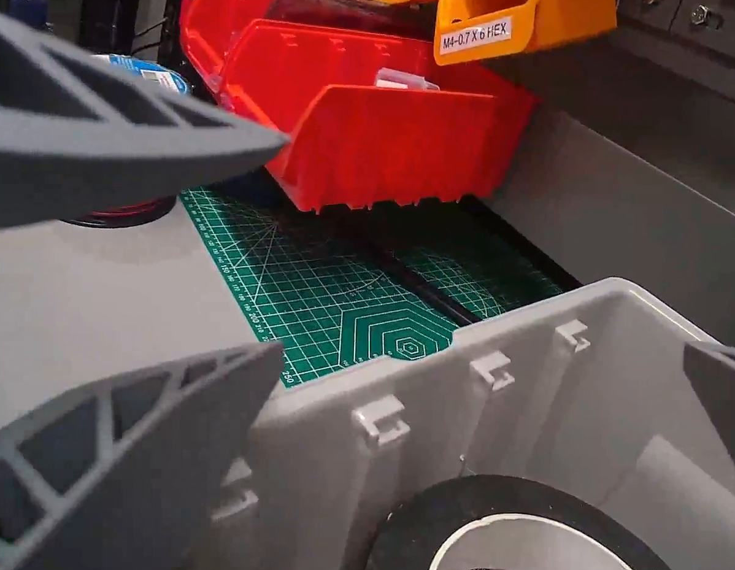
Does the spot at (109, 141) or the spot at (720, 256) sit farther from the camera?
The spot at (720, 256)
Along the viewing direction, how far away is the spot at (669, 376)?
21.8 centimeters
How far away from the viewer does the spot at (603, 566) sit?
18.5 centimeters
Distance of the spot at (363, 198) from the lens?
32.8 centimeters
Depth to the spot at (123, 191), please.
7.8 centimeters
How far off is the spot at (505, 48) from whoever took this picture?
28.7 centimeters
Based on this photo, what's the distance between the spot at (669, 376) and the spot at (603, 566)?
7.5 centimeters
